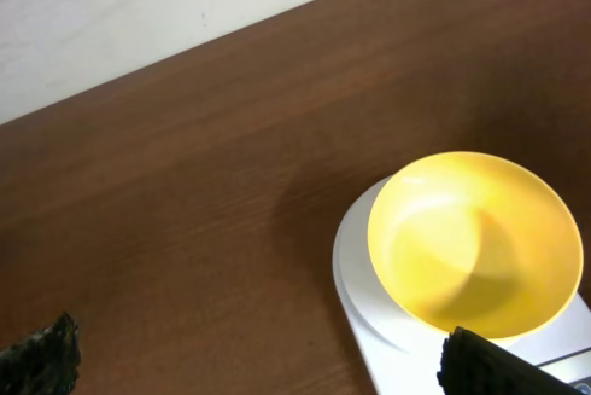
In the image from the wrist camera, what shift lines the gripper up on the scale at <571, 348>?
right by 20.0 cm, down by 12.2 cm

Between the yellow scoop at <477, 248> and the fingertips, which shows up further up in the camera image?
the yellow scoop at <477, 248>

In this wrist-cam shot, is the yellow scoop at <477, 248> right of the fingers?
yep

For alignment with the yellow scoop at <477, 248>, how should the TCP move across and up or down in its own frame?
right by 14.8 cm, down by 7.3 cm

